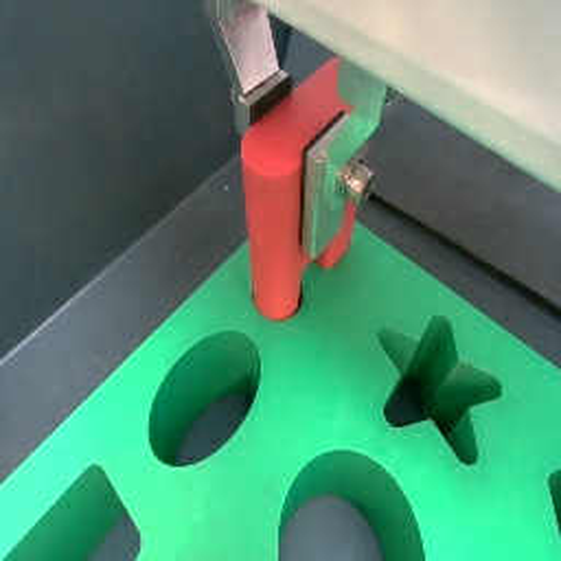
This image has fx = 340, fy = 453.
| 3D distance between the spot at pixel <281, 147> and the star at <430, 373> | 13.5 cm. |
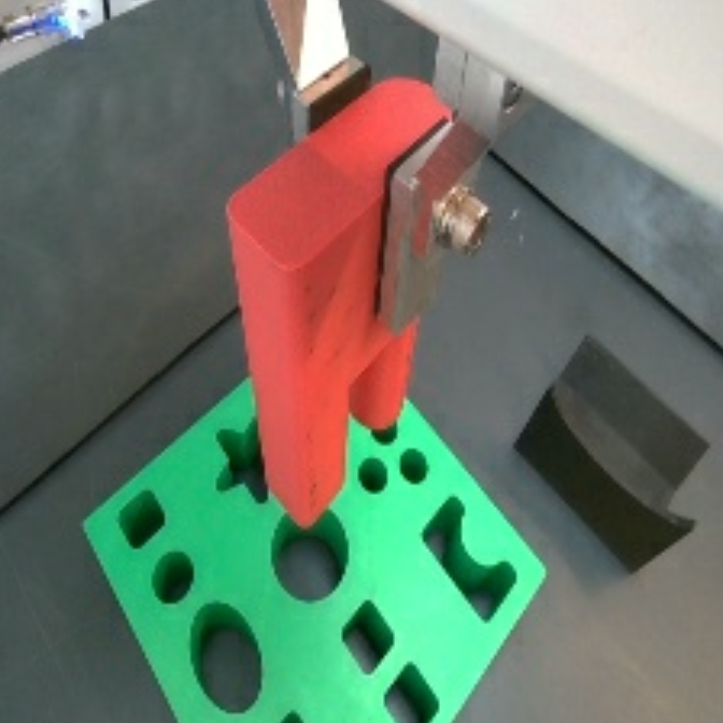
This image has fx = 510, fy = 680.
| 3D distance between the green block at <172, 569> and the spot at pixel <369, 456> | 15.3 cm. |
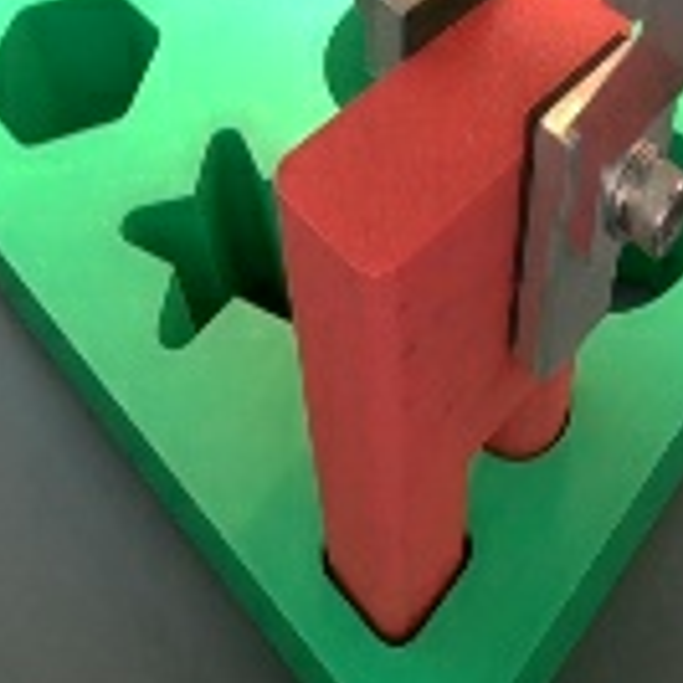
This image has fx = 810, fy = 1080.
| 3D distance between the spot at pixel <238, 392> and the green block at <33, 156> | 8.8 cm. |
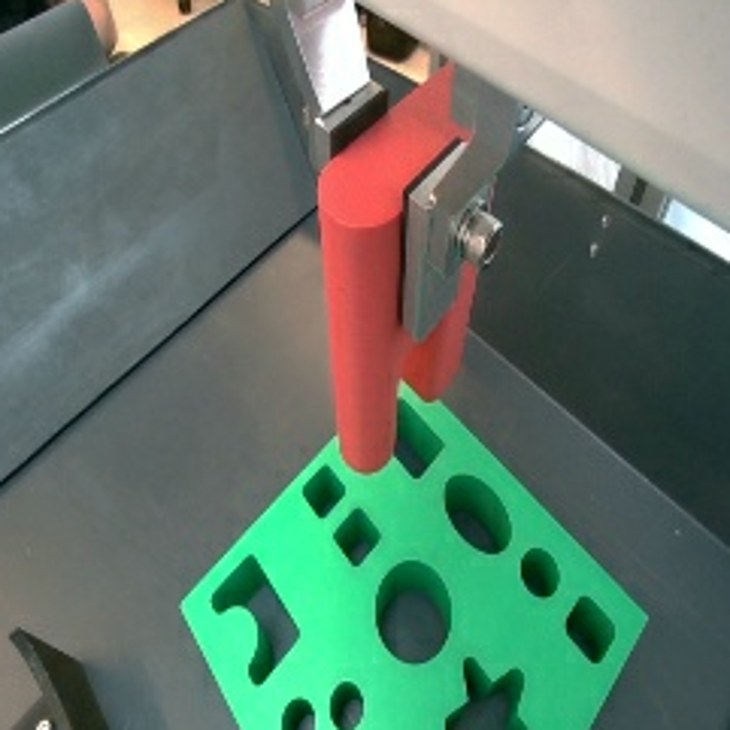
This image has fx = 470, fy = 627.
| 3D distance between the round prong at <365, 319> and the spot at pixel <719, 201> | 8.1 cm. |
